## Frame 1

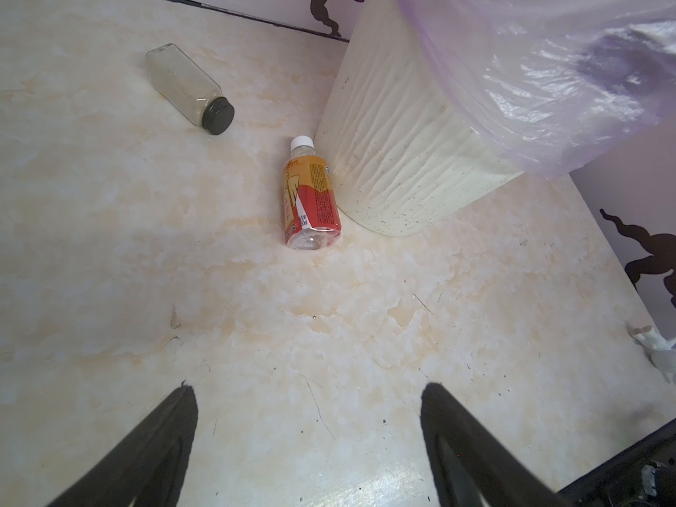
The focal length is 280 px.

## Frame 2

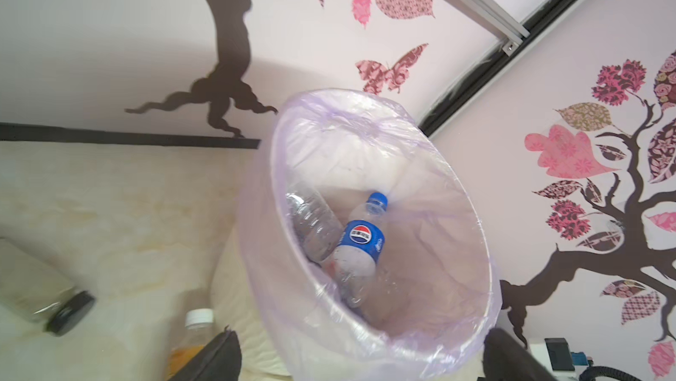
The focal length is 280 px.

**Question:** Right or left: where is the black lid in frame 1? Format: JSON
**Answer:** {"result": "left"}

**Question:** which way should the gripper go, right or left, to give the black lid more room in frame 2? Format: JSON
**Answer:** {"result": "right"}

